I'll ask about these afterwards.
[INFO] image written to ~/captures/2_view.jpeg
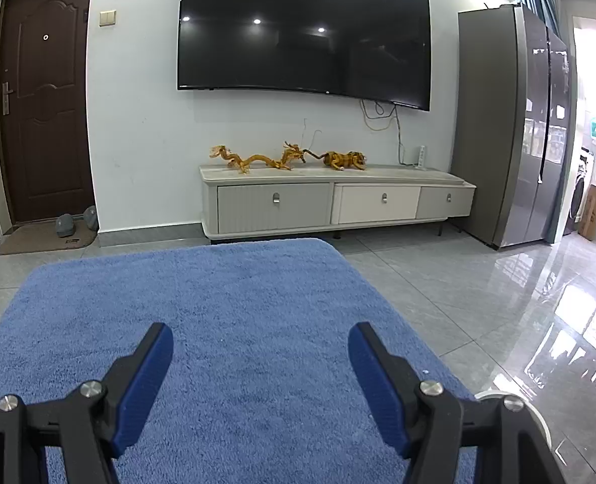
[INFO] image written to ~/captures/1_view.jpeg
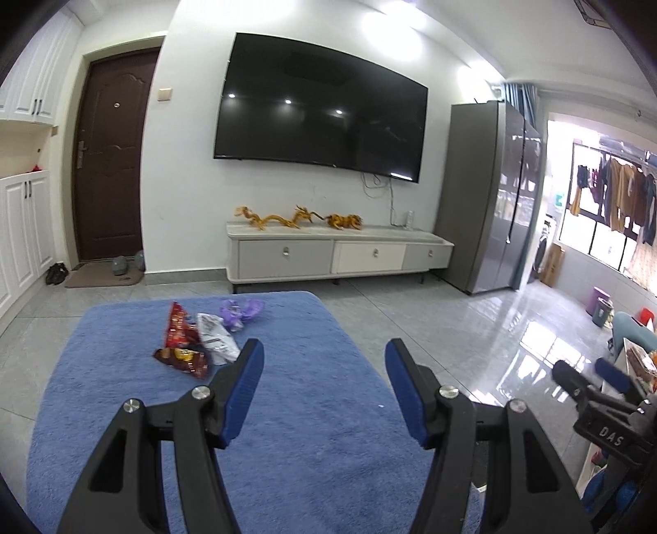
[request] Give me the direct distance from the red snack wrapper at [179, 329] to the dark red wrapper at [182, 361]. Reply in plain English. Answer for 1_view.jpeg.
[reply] Straight line: 0.07 m.
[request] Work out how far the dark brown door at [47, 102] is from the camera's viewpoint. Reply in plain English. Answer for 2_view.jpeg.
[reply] 1.45 m.
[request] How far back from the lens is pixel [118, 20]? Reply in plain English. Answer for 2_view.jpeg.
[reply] Its depth is about 1.05 m.
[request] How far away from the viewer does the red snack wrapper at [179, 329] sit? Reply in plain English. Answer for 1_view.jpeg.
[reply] Looks like 0.37 m.
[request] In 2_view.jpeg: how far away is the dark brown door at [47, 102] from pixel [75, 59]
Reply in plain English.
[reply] They're about 0.37 m apart.
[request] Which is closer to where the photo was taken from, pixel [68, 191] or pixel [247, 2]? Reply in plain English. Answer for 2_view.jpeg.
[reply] Pixel [247, 2] is nearer.
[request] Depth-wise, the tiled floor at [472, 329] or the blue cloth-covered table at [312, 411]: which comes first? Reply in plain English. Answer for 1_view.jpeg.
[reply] Going with the blue cloth-covered table.
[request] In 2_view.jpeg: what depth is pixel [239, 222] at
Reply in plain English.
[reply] That's 1.44 m.
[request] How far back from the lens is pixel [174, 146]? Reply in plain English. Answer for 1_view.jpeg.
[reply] The camera is 1.18 m from pixel [174, 146].
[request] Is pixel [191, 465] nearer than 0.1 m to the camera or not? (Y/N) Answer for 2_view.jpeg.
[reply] N.
